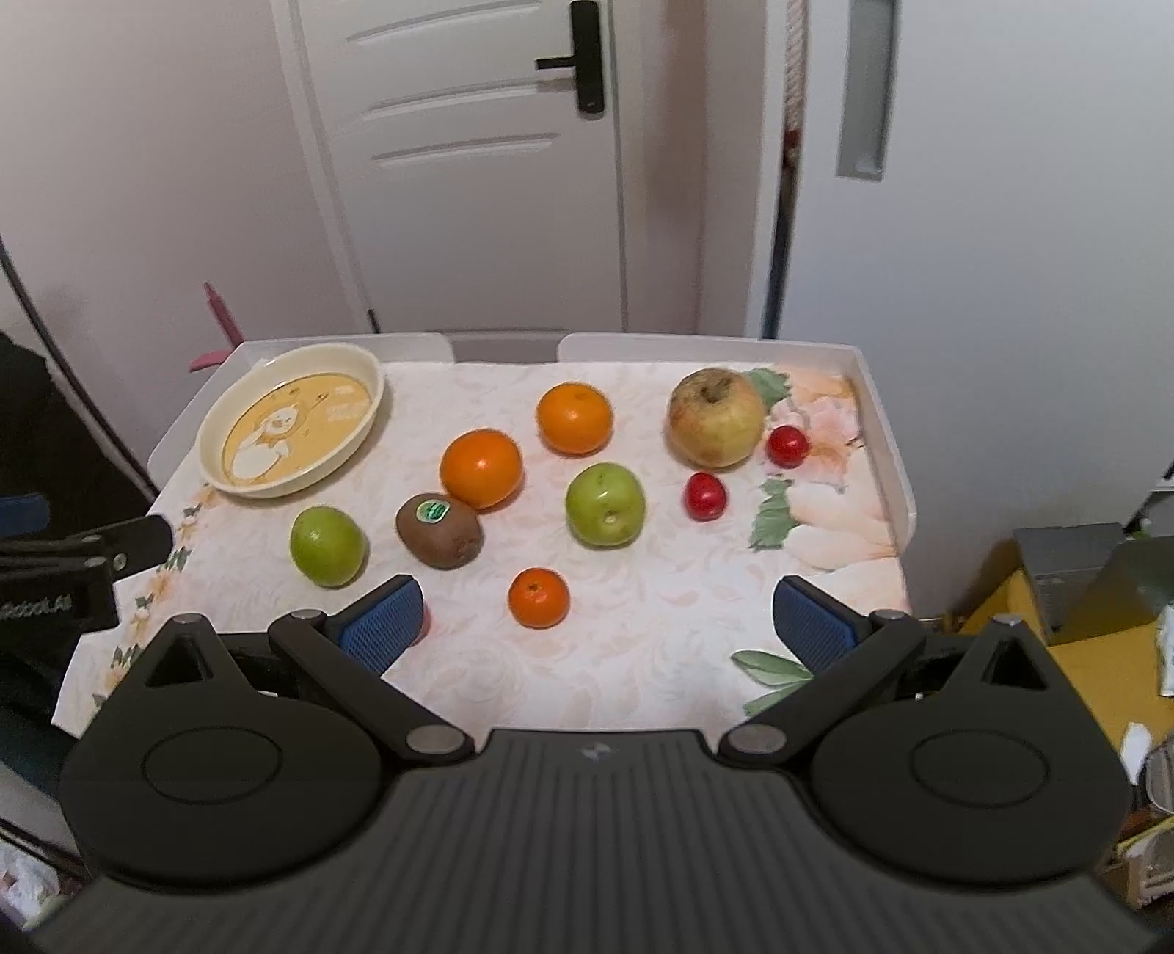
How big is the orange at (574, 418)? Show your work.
Physical size ≈ 5.8 cm
Endpoints: (536, 418), (613, 418)
Size in pixels = 613 - 536 = 77 px
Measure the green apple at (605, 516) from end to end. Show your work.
Physical size ≈ 5.4 cm
Endpoints: (605, 462), (605, 546)
Size in pixels = 546 - 462 = 84 px
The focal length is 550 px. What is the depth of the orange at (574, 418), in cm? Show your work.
Distance = focal length · physical size / size in pixels = 550 · 5.8 / 77 = 41.4 cm
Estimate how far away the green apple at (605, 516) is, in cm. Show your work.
Distance = focal length · physical size / size in pixels = 550 · 5.4 / 84 = 35.4 cm
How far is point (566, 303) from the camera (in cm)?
144.9
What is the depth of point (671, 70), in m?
0.963
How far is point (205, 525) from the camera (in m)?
0.395
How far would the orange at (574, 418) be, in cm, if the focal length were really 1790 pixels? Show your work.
Distance = focal length · physical size / size in pixels = 1790 · 5.8 / 77 = 134.8 cm
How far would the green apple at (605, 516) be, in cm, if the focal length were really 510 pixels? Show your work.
Distance = focal length · physical size / size in pixels = 510 · 5.4 / 84 = 32.8 cm
